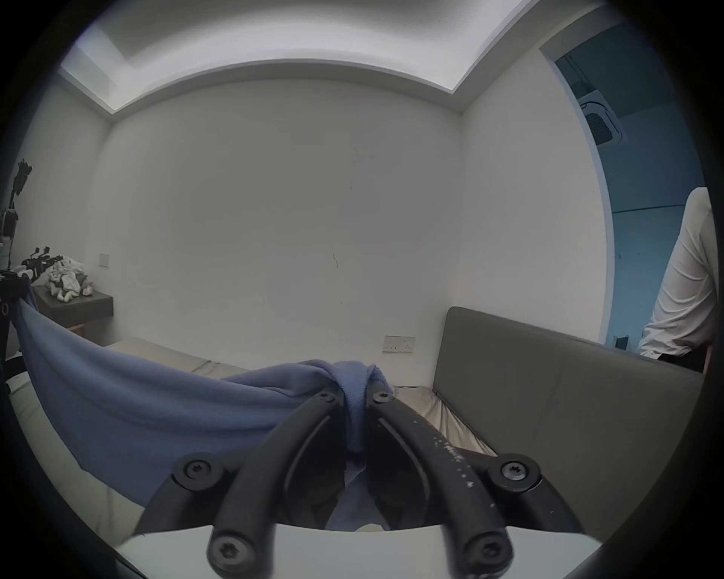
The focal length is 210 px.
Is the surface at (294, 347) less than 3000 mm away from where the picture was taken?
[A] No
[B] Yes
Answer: [B]
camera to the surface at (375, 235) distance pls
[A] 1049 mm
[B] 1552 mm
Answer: [A]
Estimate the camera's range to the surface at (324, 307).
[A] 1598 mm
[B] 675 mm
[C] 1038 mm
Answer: [C]
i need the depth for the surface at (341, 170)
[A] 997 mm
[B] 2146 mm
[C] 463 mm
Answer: [A]
